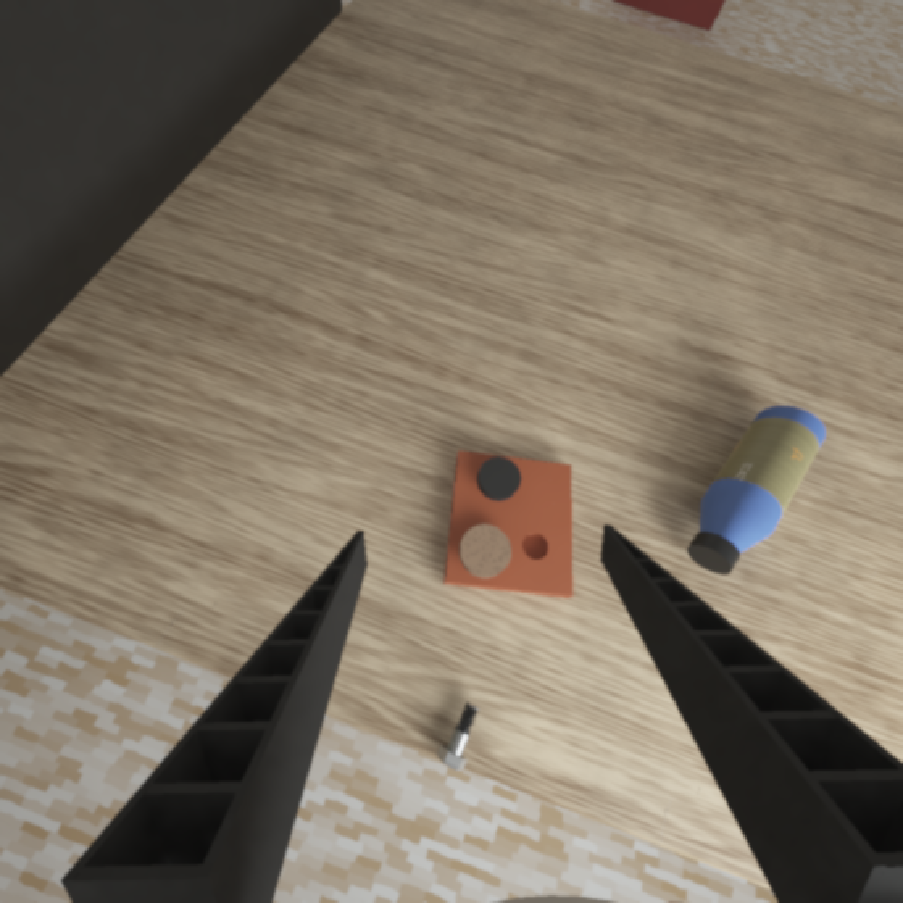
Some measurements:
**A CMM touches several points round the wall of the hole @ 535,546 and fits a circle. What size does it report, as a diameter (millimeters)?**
19 mm

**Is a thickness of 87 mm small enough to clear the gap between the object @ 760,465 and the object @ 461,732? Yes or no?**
Yes

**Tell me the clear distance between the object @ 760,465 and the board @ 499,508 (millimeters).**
83 mm

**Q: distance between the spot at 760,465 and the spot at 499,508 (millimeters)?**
192 mm

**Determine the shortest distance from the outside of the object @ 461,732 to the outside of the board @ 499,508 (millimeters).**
70 mm

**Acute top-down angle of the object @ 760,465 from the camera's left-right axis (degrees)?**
48°

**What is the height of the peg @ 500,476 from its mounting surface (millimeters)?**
10 mm

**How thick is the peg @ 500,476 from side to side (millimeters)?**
32 mm

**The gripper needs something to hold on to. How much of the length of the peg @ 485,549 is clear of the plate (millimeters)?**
8 mm

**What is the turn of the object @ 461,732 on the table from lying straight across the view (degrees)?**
64°

